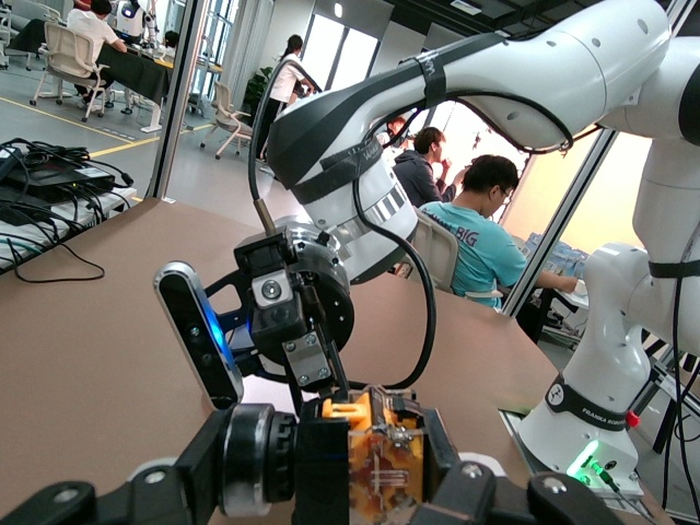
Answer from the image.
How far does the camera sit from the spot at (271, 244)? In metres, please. Maybe 0.300 m.
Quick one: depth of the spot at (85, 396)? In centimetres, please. It's about 52.2 cm away.
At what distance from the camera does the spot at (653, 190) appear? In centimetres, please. Close to 54.3 cm.
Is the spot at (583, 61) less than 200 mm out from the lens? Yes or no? No.
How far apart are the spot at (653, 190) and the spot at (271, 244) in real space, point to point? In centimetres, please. Looks like 51.5 cm.
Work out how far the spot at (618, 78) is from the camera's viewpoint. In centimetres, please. Roughly 40.9 cm.
